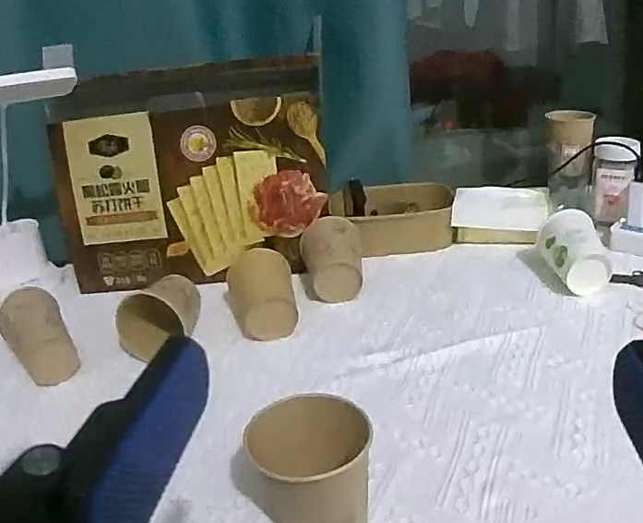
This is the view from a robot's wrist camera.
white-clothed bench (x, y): (492, 399)
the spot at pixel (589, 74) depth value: 1.335 m
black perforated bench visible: N
